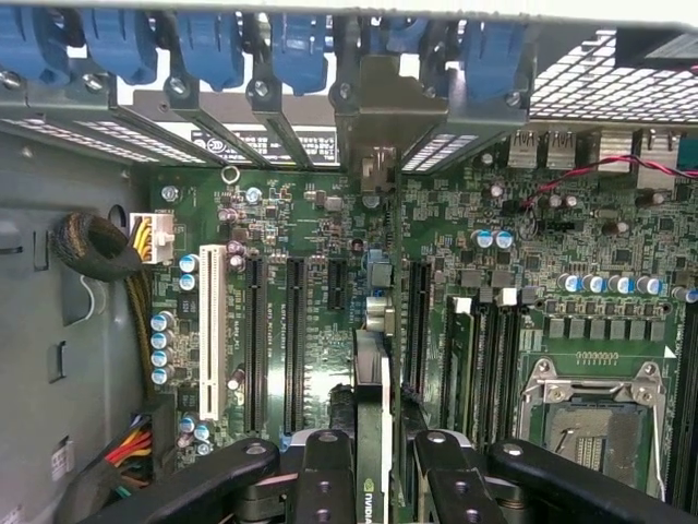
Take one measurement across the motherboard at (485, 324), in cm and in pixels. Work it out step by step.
Physical size: about 27.4 cm
Endpoints: (153, 303), (683, 337)
Size in the image = sqrt((683 - 153)^2 + (337 - 303)^2) = 531 px
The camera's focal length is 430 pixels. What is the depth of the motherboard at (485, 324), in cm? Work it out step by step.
Distance = focal length * physical size / size in the image = 430 * 27.4 / 531 = 22.2 cm
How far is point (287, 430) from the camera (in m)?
0.221
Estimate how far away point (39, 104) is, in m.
0.104
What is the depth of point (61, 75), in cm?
9.8
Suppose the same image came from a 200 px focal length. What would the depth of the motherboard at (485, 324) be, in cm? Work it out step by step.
Distance = focal length * physical size / size in the image = 200 * 27.4 / 531 = 10.3 cm
